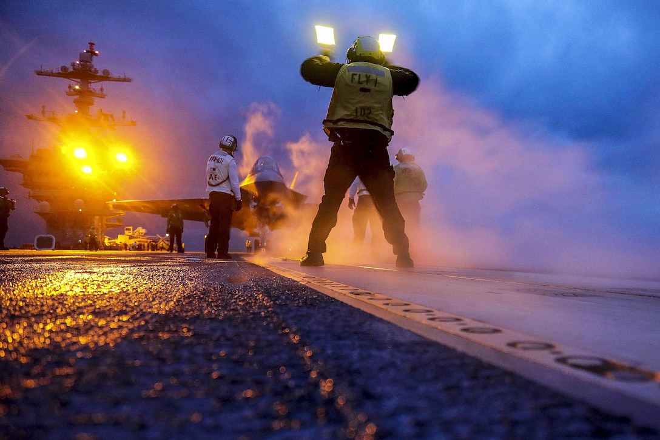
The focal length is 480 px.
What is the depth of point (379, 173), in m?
3.631
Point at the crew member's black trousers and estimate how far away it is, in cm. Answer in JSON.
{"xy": [374, 179], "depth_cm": 364.2}
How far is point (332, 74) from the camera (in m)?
3.480
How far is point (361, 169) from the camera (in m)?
3.640
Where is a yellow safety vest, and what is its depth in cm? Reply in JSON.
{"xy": [361, 99], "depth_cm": 340.5}
